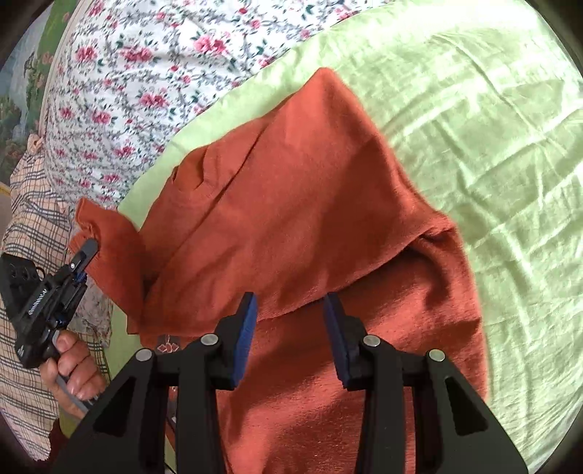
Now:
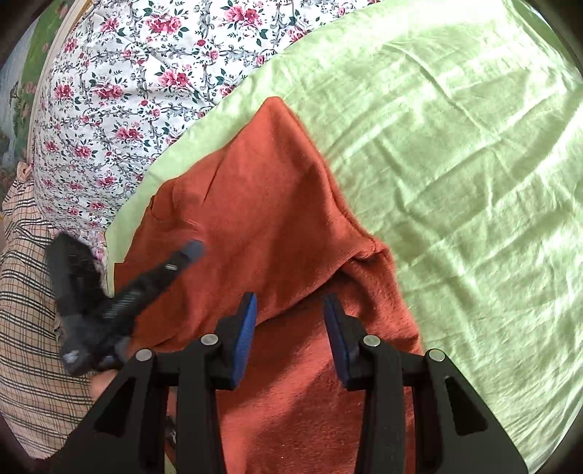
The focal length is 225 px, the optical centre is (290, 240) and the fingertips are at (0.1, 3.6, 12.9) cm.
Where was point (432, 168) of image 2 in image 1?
[491, 154]
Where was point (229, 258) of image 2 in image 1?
[268, 230]
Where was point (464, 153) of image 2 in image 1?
[518, 145]
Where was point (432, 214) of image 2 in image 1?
[492, 198]
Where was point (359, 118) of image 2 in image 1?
[418, 98]
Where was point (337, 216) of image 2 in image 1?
[403, 190]
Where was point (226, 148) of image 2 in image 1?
[270, 115]
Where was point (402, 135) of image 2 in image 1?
[460, 120]
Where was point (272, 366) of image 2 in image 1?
[318, 354]
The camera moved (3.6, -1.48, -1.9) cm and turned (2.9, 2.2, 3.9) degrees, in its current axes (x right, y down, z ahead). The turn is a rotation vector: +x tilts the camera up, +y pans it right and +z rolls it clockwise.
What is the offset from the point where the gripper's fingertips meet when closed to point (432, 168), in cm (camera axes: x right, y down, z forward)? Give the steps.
Match in image 1: (491, 154)
Lens distortion: too large to triangulate
Estimated depth ≈ 13.6 cm
Right of the camera ≈ 10.6 cm
Down from the camera ≈ -5.4 cm
From the fingertips = (right, down, depth) − fingertips = (10.6, -5.4, 13.6) − (0.1, 3.6, 12.9) = (10.5, -9.0, 0.7) cm
Between the fingers? no
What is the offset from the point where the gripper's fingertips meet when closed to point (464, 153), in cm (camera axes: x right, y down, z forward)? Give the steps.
Match in image 1: (518, 145)
Lens distortion: too large to triangulate
Estimated depth ≈ 12.0 cm
Right of the camera ≈ 12.9 cm
Down from the camera ≈ -6.5 cm
From the fingertips = (right, down, depth) − fingertips = (12.9, -6.5, 12.0) − (0.1, 3.6, 12.9) = (12.8, -10.1, -0.9) cm
Between the fingers? no
